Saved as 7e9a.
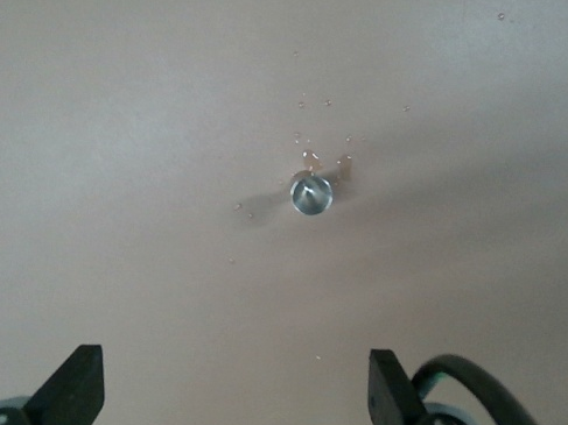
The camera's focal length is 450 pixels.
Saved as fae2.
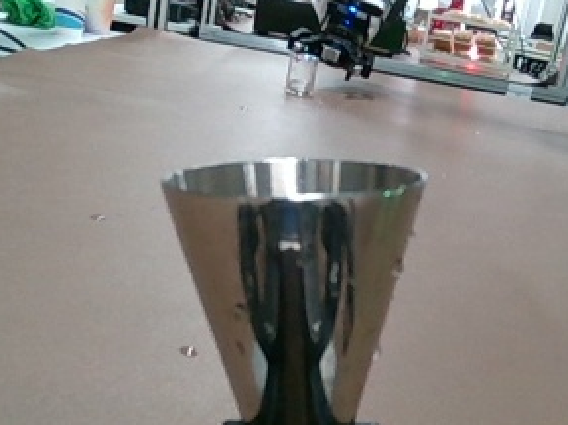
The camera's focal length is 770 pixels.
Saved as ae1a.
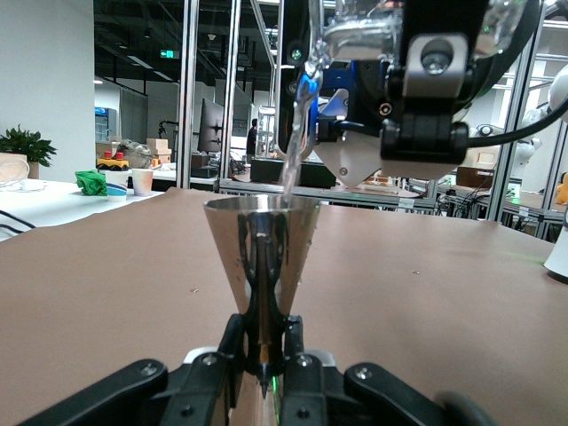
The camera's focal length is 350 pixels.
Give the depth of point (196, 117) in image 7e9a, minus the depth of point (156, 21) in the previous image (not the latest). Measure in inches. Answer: -45.7in.
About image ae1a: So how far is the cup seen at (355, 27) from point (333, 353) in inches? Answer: About 10.6in.
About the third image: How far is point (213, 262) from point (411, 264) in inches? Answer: About 14.3in.
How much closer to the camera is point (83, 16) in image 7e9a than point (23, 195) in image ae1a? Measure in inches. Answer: 14.5in.
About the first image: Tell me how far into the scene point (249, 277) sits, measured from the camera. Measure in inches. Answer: About 26.7in.
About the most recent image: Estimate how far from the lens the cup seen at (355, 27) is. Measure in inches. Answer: About 7.3in.
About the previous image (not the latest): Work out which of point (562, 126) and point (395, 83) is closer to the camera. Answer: Point (562, 126).
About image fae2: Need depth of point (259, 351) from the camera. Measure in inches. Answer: About 5.1in.
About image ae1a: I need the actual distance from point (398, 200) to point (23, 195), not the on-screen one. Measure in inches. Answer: About 65.0in.
